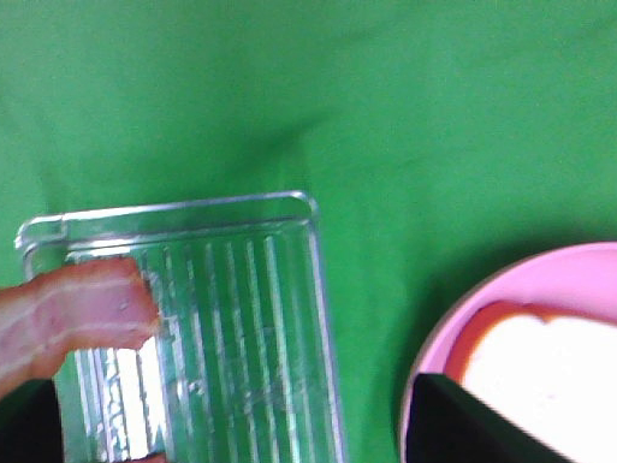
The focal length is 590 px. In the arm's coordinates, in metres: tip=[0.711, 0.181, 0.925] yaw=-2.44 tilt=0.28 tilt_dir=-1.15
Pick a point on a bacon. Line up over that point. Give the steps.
Bacon: pixel (22, 330)
Spot straight below the gripper: (195, 287)
Offset right in the image ≈ -0.073 m
Offset up in the image ≈ -0.009 m
Image right, in the arm's axes = (cos(yaw), sin(yaw)) = (cos(-2.44), sin(-2.44)) = (-0.764, -0.645)
Image up, in the arm's axes = (-sin(yaw), cos(yaw)) = (0.645, -0.764)
Move = offset right · image right + offset up · image up = -0.073 · (-0.764, -0.645) + (-0.009) · (0.645, -0.764) = (0.050, 0.054) m
New position = tip + move = (0.711, 0.181) + (0.050, 0.054) = (0.761, 0.235) m
Length of the move = √(0.050² + 0.054²) = 0.074 m
Lined up already (within 0.02 m)? 0.074 ≥ 0.02, so no
